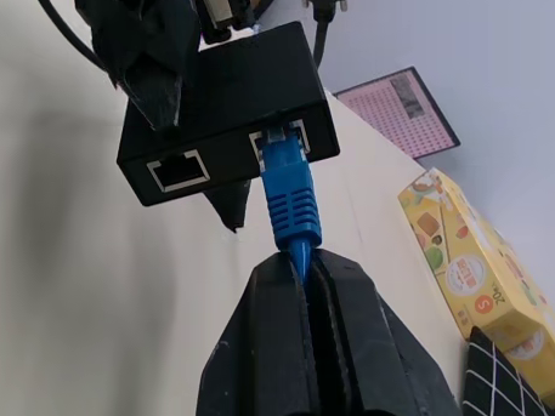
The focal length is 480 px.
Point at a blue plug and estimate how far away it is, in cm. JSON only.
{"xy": [288, 189], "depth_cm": 10.5}
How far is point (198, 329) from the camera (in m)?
0.246
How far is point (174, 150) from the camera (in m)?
0.135
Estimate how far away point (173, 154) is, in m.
0.136
